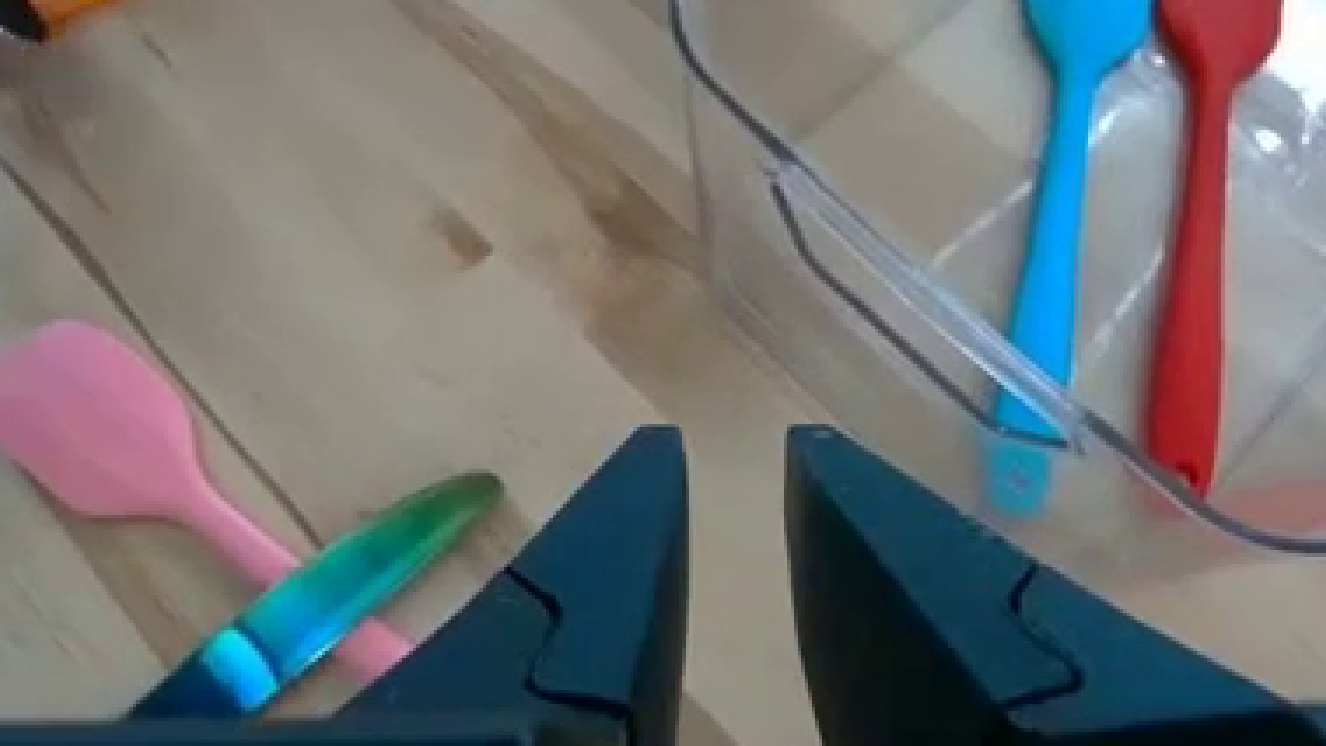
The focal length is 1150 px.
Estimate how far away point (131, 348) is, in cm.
30.7
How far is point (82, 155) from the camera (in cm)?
33.3
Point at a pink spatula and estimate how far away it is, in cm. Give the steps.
Location: (75, 404)
Edge pixels: (97, 516), (188, 415)
Span in pixels = √((188 − 97)² + (516 − 415)²) = 136 px
Actual span ≈ 3.3 cm
Distance from the camera = focal length × actual span ÷ span in pixels = 1150 × 3.3 ÷ 136 = 27.9 cm
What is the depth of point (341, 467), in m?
0.295
